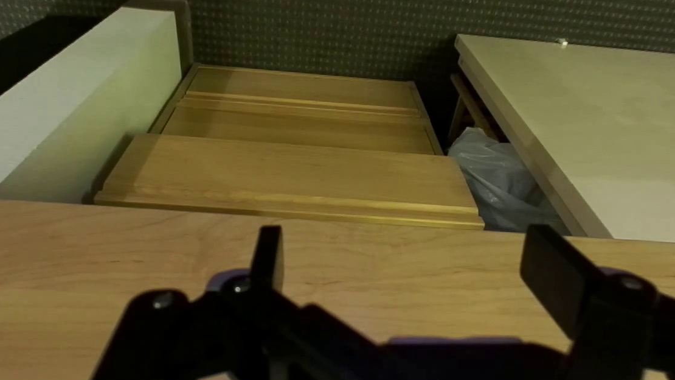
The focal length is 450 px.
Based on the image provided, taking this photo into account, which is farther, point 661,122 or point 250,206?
point 661,122

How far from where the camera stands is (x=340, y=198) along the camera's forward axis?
730mm

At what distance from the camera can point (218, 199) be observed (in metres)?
0.70

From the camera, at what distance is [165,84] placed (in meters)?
1.09

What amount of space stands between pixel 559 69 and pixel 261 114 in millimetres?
737

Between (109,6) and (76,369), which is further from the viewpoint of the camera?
(109,6)

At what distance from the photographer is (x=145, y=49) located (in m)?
0.95

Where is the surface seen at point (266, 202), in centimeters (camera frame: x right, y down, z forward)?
(-11.3, 2.0, 70.9)

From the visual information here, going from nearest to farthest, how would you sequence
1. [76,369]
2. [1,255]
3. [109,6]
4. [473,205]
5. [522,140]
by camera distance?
[76,369] < [1,255] < [473,205] < [522,140] < [109,6]

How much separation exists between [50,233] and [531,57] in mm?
1187

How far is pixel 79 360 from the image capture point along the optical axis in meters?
0.21

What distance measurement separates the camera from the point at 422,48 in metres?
1.31

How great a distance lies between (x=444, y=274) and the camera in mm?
280

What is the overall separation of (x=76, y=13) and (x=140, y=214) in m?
1.18

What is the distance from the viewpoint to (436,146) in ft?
3.48

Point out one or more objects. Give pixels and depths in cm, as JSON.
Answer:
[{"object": "plastic bag", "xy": [497, 181], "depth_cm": 89.6}]

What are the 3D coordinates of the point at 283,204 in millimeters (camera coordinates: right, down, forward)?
(-87, 23, 710)

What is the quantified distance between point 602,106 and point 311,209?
668mm
